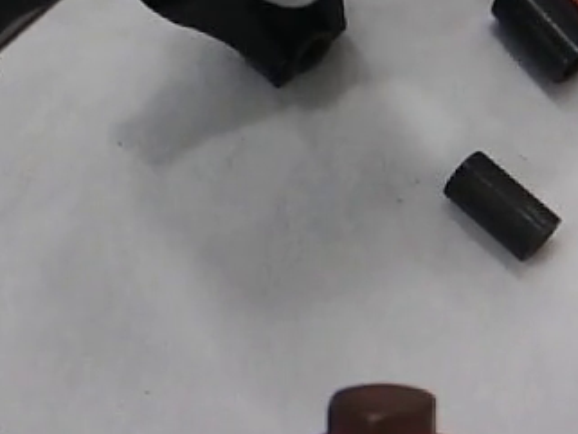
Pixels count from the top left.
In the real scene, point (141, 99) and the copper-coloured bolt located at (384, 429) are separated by 217 millimeters, point to point.
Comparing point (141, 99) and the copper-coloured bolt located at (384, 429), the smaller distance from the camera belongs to the copper-coloured bolt located at (384, 429).
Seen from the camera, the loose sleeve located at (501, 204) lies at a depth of 260 millimeters.
